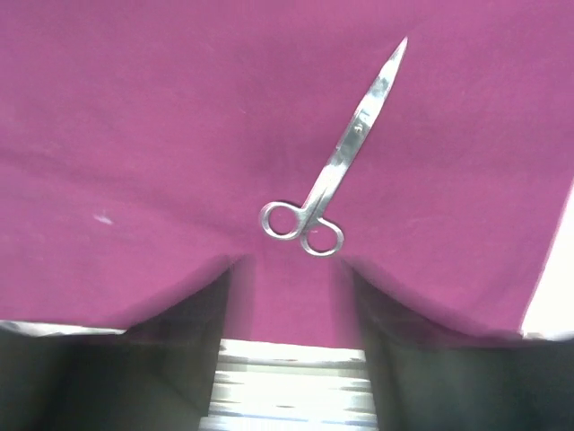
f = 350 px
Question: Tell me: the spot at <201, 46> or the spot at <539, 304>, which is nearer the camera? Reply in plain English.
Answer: The spot at <201, 46> is in front.

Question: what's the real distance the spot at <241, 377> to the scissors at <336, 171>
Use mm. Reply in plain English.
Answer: Best guess: 216 millimeters.

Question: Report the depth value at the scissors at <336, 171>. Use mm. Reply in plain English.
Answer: The camera is 207 millimeters from the scissors at <336, 171>.

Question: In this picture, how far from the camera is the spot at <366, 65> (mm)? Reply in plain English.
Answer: Its depth is about 177 millimeters.

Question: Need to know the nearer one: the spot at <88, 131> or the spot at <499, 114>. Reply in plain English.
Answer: I'd say the spot at <499, 114>.

